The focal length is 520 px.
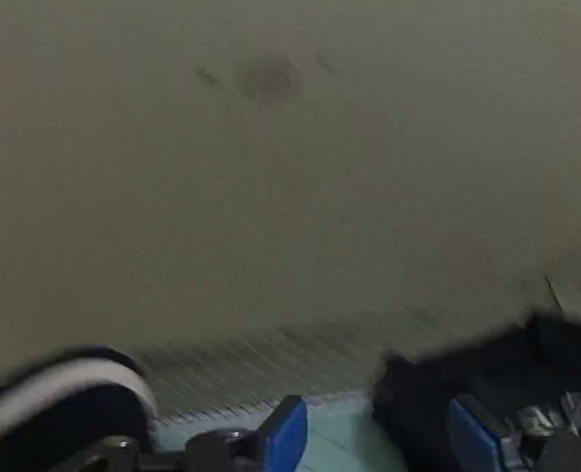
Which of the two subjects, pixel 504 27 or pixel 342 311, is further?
pixel 342 311

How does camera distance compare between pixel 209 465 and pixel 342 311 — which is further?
pixel 342 311

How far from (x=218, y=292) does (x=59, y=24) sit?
0.815 ft

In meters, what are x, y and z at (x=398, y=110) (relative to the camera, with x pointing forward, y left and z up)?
(0.347, -0.073, 0.089)

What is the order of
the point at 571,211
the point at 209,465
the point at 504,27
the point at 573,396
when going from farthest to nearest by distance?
1. the point at 571,211
2. the point at 504,27
3. the point at 573,396
4. the point at 209,465

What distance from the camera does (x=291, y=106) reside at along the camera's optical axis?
34.9cm

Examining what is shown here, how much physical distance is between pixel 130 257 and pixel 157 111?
12.4cm

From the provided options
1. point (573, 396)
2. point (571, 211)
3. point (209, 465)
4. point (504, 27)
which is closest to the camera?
point (209, 465)

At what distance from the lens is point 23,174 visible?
0.38 m

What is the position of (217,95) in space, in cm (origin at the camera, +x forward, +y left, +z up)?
(34.7, 5.3, 9.8)

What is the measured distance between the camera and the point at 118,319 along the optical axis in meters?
0.44

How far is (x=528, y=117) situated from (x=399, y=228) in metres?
0.13

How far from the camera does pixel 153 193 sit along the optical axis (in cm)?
38.3

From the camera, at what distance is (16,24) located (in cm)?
31.9

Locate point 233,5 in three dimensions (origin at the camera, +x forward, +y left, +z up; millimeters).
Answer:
(316, 43, 153)

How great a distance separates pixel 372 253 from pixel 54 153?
26.7 cm

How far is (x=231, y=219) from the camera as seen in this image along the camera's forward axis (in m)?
0.39

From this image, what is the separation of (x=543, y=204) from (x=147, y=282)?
331 mm

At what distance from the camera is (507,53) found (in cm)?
32.0

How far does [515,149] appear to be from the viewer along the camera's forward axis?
0.35 m

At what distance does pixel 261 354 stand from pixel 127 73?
227 mm

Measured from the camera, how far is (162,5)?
0.32 metres

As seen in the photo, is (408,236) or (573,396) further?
(408,236)
